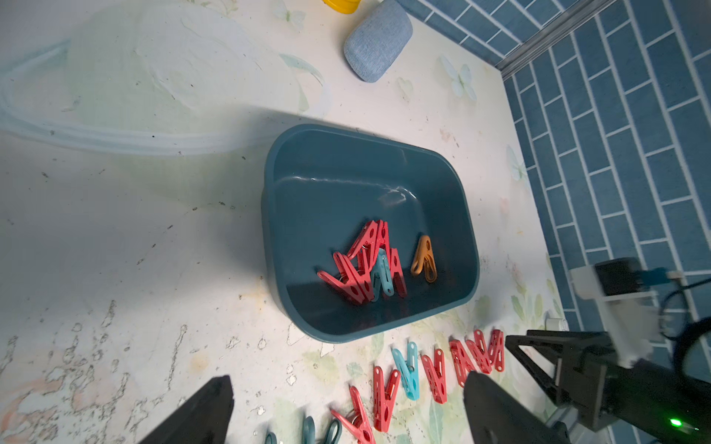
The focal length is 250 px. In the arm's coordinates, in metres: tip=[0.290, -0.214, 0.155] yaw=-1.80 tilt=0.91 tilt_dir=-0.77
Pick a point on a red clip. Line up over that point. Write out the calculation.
Red clip: at (383, 395)
Spot straight below the gripper: (254, 341)
Error right in the image: about 0.132 m
Error up in the image: about -0.056 m
Image right, in the arm's axes = (cos(yaw), sin(yaw)) = (cos(-1.80), sin(-1.80)) = (-0.227, -0.974)
Image up, in the arm's axes = (-sin(yaw), cos(yaw)) = (0.974, -0.227)
Move = error right * image right + error up * image up = 0.132 * (-0.227, -0.974) + (-0.056) * (0.974, -0.227) = (-0.085, -0.116) m
Goal = tip + move = (0.290, -0.214) + (-0.085, -0.116) = (0.205, -0.330) m
Length of the move = sqrt((-0.085)^2 + (-0.116)^2) = 0.144 m
Already lined up (within 0.02 m)? 0.144 >= 0.02, so no
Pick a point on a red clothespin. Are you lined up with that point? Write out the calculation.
Red clothespin: at (359, 427)
Spot straight below the gripper: (254, 341)
Error right in the image: about 0.102 m
Error up in the image: about -0.078 m
Image right, in the arm's axes = (cos(yaw), sin(yaw)) = (cos(-1.80), sin(-1.80)) = (-0.227, -0.974)
Image up, in the arm's axes = (-sin(yaw), cos(yaw)) = (0.974, -0.227)
Move = error right * image right + error up * image up = 0.102 * (-0.227, -0.974) + (-0.078) * (0.974, -0.227) = (-0.099, -0.082) m
Goal = tip + move = (0.290, -0.214) + (-0.099, -0.082) = (0.191, -0.296) m
Length of the move = sqrt((-0.099)^2 + (-0.082)^2) = 0.129 m
Lined up (within 0.02 m)? 0.129 >= 0.02, so no
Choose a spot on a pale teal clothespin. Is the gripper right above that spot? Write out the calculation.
Pale teal clothespin: at (408, 367)
Spot straight below the gripper: (254, 341)
Error right in the image: about 0.174 m
Error up in the image: about -0.036 m
Image right, in the arm's axes = (cos(yaw), sin(yaw)) = (cos(-1.80), sin(-1.80)) = (-0.227, -0.974)
Image up, in the arm's axes = (-sin(yaw), cos(yaw)) = (0.974, -0.227)
Move = error right * image right + error up * image up = 0.174 * (-0.227, -0.974) + (-0.036) * (0.974, -0.227) = (-0.075, -0.161) m
Goal = tip + move = (0.290, -0.214) + (-0.075, -0.161) = (0.215, -0.375) m
Length of the move = sqrt((-0.075)^2 + (-0.161)^2) = 0.178 m
Lined up (within 0.02 m)? 0.178 >= 0.02, so no
